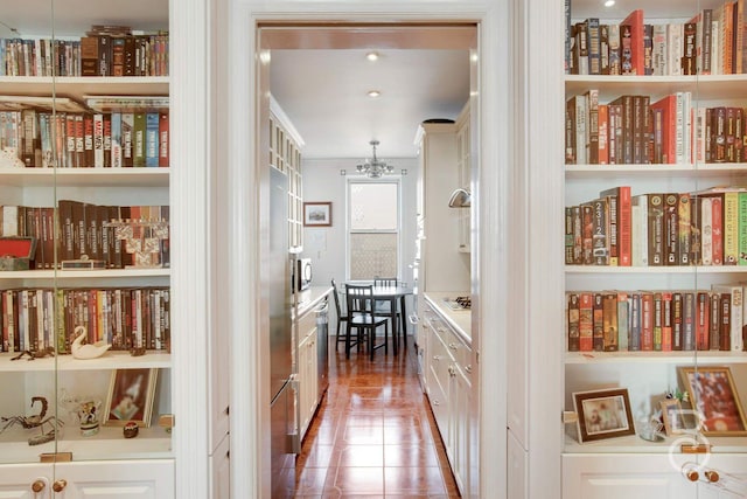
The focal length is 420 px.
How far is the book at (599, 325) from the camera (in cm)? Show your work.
Edges: (598, 293), (598, 350)
Real span ≈ 20.1 cm
Span in the image = 350 - 293 = 57 px
Distance from the camera = focal length × real span / span in the image = 420 × 20.1 / 57 = 148.1 cm
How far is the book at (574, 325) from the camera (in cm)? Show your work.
Edges: (573, 293), (573, 351)
Real span ≈ 20.2 cm
Span in the image = 351 - 293 = 58 px
Distance from the camera = focal length × real span / span in the image = 420 × 20.2 / 58 = 146.3 cm
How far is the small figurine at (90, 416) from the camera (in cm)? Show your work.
Edges: (89, 401), (89, 436)
Real span ≈ 12.3 cm
Span in the image = 436 - 401 = 35 px
Distance from the camera = focal length × real span / span in the image = 420 × 12.3 / 35 = 147.6 cm
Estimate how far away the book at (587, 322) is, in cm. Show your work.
Edges: (586, 292), (586, 352)
Real span ≈ 20.6 cm
Span in the image = 352 - 292 = 60 px
Distance from the camera = focal length × real span / span in the image = 420 × 20.6 / 60 = 144.2 cm
